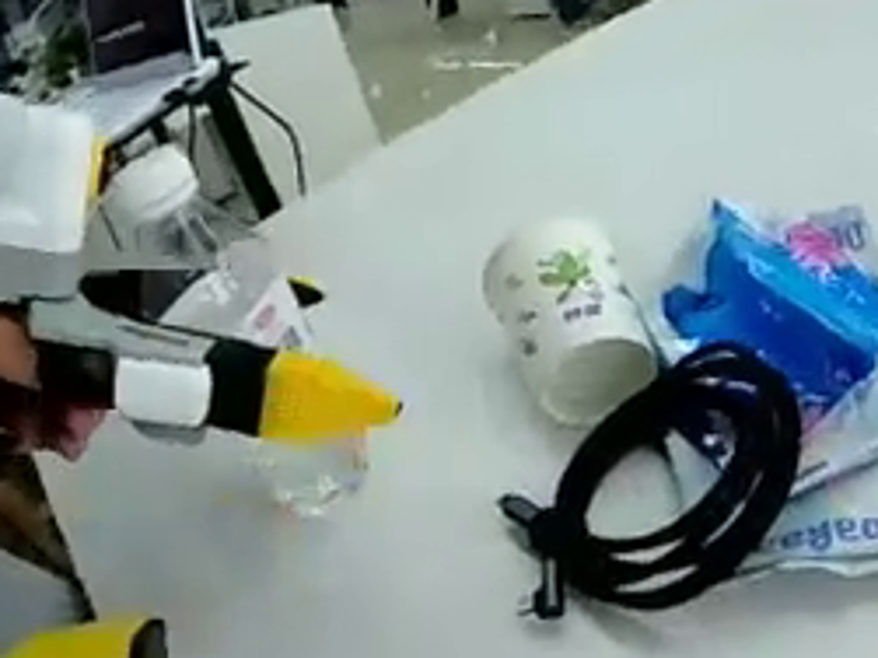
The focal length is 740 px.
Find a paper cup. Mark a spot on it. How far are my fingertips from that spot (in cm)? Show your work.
Where the fingertips would meet: pixel (584, 613), depth ≈ 12.8 cm
Paper cup: pixel (561, 299), depth ≈ 31.2 cm
Forward = object depth - fingertip depth = 31.2 - 12.8 = 18.4 cm
Right of the fingertips ≈ 0.5 cm
Down from the fingertips ≈ -6.0 cm
Straight-line distance = √(forward² + right² + down²) = √(18.4² + 0.5² + (-6.0)²) = 19.4 cm
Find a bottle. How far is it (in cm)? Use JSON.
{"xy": [225, 288], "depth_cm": 27.0}
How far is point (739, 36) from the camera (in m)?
0.731
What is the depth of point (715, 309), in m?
0.326
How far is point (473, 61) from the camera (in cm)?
376.9
